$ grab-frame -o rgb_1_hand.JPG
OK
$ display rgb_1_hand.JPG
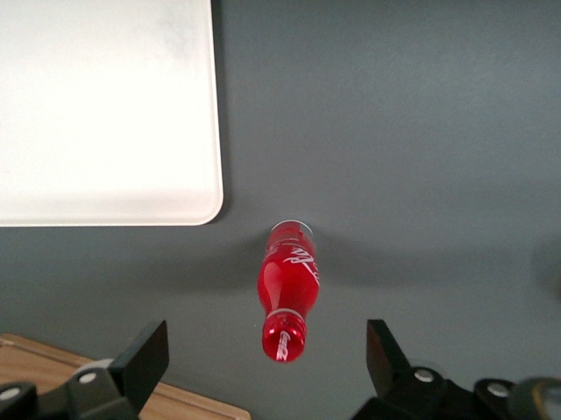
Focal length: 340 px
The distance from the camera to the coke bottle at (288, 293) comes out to 246 mm.
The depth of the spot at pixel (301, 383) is 437 mm.
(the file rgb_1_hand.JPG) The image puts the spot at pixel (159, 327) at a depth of 139 mm.
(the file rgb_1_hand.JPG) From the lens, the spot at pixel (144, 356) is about 120 mm away.
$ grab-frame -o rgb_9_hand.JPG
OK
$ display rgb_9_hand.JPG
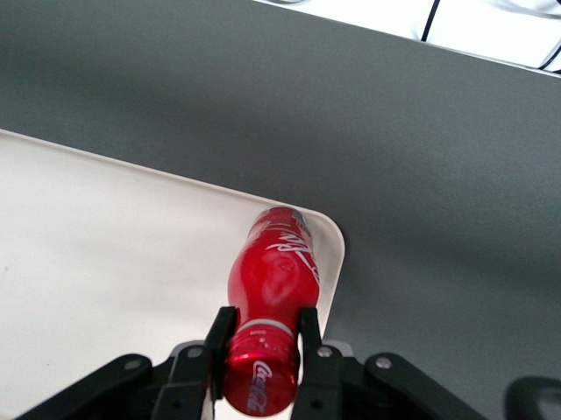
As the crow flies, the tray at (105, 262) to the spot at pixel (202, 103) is 181 mm.
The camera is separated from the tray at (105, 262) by 325 mm.
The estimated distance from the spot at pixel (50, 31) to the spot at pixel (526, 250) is 512 mm.
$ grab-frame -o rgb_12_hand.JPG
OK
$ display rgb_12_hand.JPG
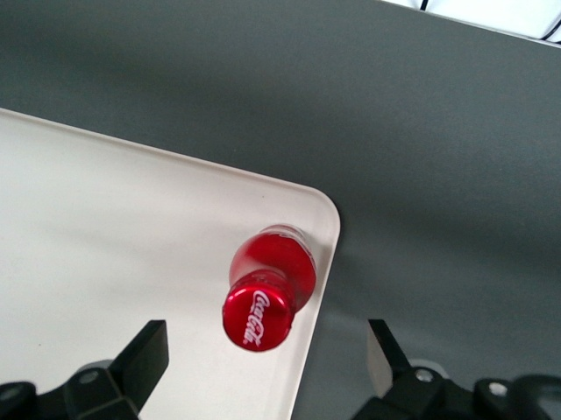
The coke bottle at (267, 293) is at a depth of 133 mm.
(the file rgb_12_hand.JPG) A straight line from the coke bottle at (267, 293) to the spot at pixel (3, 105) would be 345 mm long.
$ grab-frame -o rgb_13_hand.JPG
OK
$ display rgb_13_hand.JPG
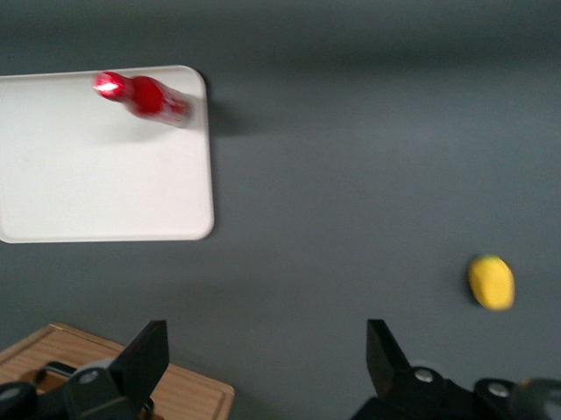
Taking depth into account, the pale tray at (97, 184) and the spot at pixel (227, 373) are 386 mm apart.
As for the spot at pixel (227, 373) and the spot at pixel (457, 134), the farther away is the spot at pixel (227, 373).
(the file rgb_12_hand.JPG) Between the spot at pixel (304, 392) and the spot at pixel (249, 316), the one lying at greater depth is the spot at pixel (304, 392).
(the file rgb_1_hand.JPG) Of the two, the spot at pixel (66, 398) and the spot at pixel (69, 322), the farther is the spot at pixel (69, 322).
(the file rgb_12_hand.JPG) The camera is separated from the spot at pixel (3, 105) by 318 mm.
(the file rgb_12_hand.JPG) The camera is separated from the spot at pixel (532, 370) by 311 mm.
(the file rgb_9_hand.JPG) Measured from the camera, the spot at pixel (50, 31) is 336 mm away.
